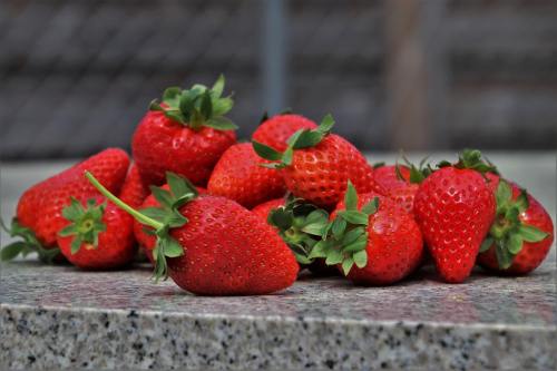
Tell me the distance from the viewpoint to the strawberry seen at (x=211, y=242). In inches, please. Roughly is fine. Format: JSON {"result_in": 18}
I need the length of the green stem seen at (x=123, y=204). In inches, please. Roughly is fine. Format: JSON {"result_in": 1}
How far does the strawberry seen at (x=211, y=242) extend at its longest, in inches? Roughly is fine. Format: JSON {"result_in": 3}
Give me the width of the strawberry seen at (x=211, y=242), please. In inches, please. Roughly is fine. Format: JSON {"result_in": 1}
